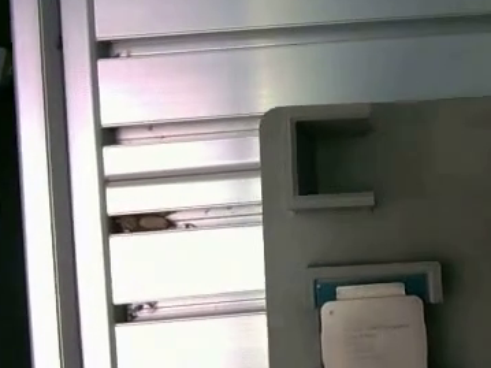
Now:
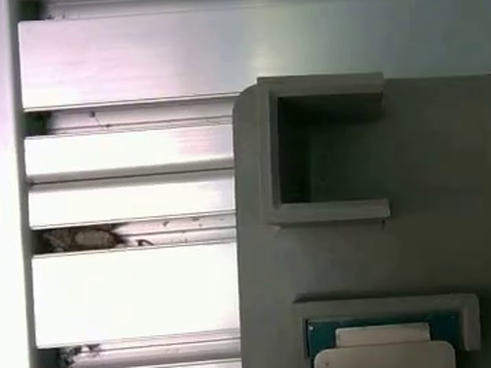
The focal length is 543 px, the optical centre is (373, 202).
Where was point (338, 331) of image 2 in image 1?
[338, 289]
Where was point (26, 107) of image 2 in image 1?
[103, 124]
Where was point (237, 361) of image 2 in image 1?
[262, 314]
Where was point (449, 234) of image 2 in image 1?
[420, 218]
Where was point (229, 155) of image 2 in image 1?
[255, 159]
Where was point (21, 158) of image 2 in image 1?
[100, 162]
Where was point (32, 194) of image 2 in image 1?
[108, 189]
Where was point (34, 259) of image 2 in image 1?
[111, 238]
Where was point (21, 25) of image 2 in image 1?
[99, 62]
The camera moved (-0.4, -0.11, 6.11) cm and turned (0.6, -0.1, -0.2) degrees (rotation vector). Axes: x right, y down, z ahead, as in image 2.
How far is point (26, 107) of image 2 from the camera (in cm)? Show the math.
Same point in image 1: (103, 124)
Lens distortion: small
With the camera's turn undone = (103, 124) rotated by (-0.6, 0.1, 0.2) degrees = (105, 129)
Shift in x = 105 - 26 = 79 px
Pixels from centre = 105 - 373 = -268 px
Depth = (focal length * move right - pixels from centre * move ahead) / shift = (543 * (-0.4) - (-268) * 6.11) / 79 = (-217.2 - (-1637.48)) / 79 = 1420.28 / 79 = 18.0 cm
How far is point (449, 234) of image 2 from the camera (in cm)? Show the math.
Same point in image 1: (420, 218)
Lens distortion: small
With the camera's turn undone = (420, 218) rotated by (-0.6, 0.1, 0.2) degrees = (421, 224)
Shift in x = 421 - 449 = -28 px
Pixels from centre = 421 - 373 = 48 px
Depth = (focal length * move right - pixels from centre * move ahead) / shift = (543 * (-0.4) - 48 * 6.11) / (-28) = (-217.2 - 293.28) / (-28) = -510.48 / (-28) = 18.2 cm
